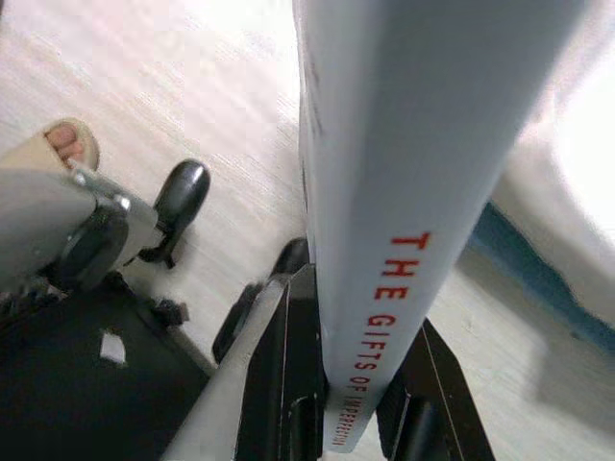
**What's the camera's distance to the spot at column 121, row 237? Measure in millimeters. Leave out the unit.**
351

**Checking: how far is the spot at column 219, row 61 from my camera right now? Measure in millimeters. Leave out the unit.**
613

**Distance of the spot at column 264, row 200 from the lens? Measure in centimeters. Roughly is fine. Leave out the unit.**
65

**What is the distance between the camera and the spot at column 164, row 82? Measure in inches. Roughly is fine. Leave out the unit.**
25

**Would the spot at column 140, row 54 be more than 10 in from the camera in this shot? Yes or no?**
yes

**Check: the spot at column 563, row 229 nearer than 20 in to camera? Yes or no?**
yes

